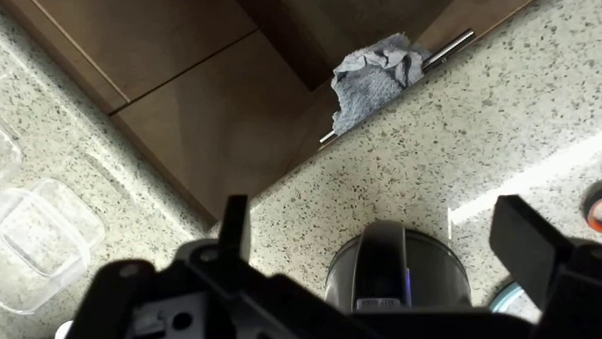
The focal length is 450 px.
Prompt: Which one is closer to the lens, the point at (286,286) or the point at (256,236), in this image?
A) the point at (286,286)
B) the point at (256,236)
Response: A

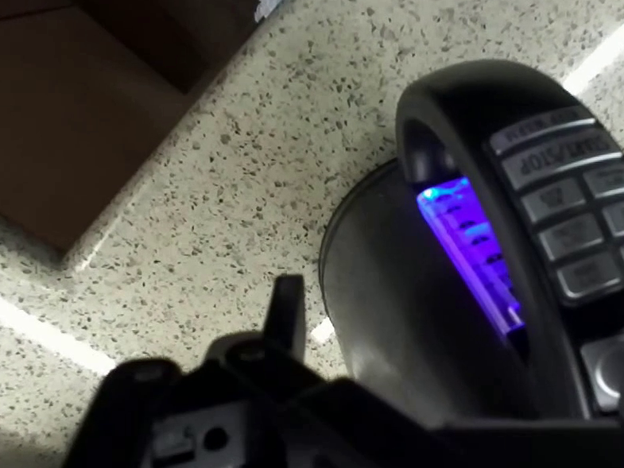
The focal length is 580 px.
Prompt: Which one is closer to the lens, the point at (168,421) or the point at (32,425), in this image?
A) the point at (168,421)
B) the point at (32,425)
Response: A

